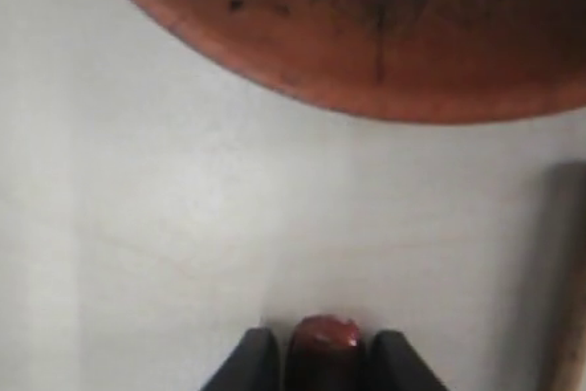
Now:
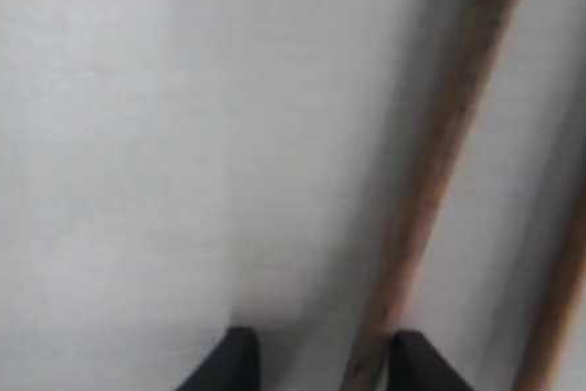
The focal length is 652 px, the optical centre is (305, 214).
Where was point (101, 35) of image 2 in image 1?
[230, 309]
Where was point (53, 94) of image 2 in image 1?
[196, 353]
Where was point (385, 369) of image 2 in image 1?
on the gripper
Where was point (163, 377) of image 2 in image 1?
out of view
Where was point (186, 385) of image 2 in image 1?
on the gripper
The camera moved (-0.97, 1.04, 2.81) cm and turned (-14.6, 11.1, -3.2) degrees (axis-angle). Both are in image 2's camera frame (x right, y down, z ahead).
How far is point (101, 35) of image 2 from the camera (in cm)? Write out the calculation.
In image 1: (230, 309)
Lens distortion: small
With the camera's turn undone = (230, 309) rotated by (14.6, -11.1, 3.2) degrees = (97, 134)
Disparity in y = 134 - 35 = 99 px
Pixels from centre = 134 - 214 = -80 px
Depth = (focal length * move down - pixels from centre * move ahead) / disparity = (652 * 1.04 - (-80) * 2.81) / 99 = (678.08 - (-224.8)) / 99 = 902.88 / 99 = 9.1 cm
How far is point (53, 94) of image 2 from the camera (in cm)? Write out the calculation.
In image 1: (196, 353)
Lens distortion: small
With the camera's turn undone = (196, 353) rotated by (14.6, -11.1, 3.2) degrees = (60, 177)
Disparity in y = 177 - 94 = 83 px
Pixels from centre = 177 - 214 = -37 px
Depth = (focal length * move down - pixels from centre * move ahead) / disparity = (652 * 1.04 - (-37) * 2.81) / 83 = (678.08 - (-103.97)) / 83 = 782.05 / 83 = 9.4 cm
